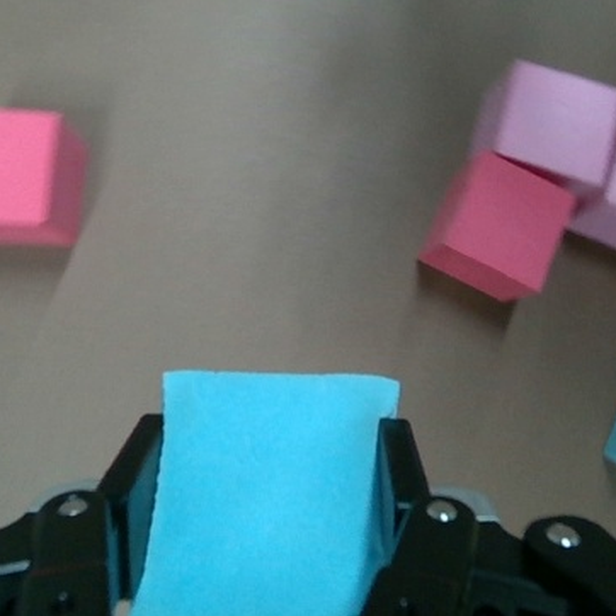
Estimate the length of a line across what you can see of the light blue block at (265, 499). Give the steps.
Real size ~ 4.7 cm
Opposite edges: (156, 493), (377, 507)
Size in the image = sqrt((377 - 156)**2 + (507 - 493)**2) = 221 px
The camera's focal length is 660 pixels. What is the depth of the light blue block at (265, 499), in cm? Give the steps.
Distance from the camera = focal length * real size / size in the image = 660 * 4.7 / 221 = 14.0 cm
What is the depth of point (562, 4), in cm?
45.5
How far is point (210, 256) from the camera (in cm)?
39.9
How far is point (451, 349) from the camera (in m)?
0.401
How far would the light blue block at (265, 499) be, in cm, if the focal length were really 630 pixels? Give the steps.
Distance from the camera = focal length * real size / size in the image = 630 * 4.7 / 221 = 13.4 cm
